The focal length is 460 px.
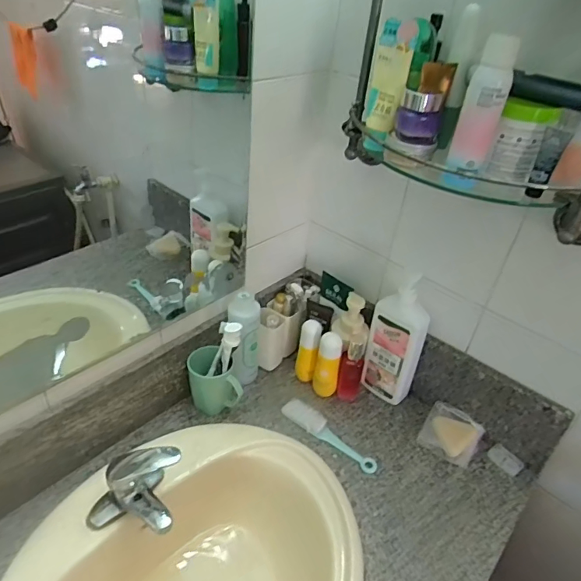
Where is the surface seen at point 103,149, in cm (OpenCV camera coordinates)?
(-57.5, -43.6, 141.3)

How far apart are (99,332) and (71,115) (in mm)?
769

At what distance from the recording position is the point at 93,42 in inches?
47.21

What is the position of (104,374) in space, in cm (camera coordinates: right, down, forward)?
(-29.2, 13.2, 72.1)

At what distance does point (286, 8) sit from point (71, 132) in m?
0.950

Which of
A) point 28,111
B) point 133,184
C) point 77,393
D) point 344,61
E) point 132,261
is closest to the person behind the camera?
point 77,393

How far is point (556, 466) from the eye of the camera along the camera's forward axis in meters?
0.801

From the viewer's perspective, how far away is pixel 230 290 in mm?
871

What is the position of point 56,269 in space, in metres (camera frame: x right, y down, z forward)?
(-0.590, -0.054, 1.156)

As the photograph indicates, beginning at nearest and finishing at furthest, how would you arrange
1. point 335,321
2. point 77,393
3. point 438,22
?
point 438,22 < point 77,393 < point 335,321

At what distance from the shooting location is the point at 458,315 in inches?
32.68

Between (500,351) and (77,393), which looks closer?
(77,393)

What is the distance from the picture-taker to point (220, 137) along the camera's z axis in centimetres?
101.2

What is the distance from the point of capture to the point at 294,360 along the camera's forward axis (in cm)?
98.7

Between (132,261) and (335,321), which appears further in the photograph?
(132,261)

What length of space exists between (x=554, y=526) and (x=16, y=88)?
6.463 ft

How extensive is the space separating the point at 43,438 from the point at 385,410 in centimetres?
60.4

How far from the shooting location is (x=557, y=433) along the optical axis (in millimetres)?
776

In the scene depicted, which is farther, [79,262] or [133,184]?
[133,184]

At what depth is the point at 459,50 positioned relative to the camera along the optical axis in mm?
597

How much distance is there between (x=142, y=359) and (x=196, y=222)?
1.463ft

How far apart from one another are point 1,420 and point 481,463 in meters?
0.784

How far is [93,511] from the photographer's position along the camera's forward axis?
2.289ft
